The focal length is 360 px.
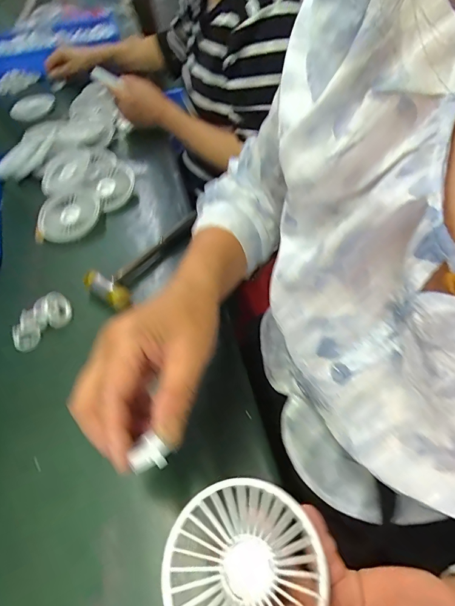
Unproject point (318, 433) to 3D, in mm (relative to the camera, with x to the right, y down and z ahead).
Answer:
(91, 132, 358)

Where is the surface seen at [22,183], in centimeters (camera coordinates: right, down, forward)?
(-32.9, -19.1, 56.9)

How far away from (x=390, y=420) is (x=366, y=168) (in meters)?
0.164

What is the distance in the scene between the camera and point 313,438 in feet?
1.175

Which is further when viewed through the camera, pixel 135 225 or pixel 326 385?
pixel 135 225

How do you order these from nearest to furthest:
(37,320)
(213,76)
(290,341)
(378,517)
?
(290,341)
(378,517)
(37,320)
(213,76)

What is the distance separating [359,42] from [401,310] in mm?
152

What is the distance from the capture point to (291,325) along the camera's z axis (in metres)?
0.279

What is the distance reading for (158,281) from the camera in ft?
1.519

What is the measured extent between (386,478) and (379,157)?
0.668ft

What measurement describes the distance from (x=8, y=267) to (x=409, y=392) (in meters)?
0.471

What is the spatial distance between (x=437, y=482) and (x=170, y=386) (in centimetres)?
17.5

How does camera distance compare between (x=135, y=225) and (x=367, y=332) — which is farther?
(x=135, y=225)

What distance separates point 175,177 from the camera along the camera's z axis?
22.74 inches

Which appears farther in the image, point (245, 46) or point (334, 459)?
point (245, 46)

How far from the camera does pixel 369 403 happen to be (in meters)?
0.248

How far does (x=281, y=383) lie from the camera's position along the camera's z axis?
40.5cm

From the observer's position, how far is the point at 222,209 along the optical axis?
0.360m

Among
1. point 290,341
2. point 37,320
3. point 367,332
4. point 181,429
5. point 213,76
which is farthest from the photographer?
point 213,76

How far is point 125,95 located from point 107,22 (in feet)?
2.781

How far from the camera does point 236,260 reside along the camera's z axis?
0.356m

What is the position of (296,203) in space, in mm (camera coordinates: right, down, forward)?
(50, -72, 256)

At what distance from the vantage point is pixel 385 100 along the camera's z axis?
0.191 meters
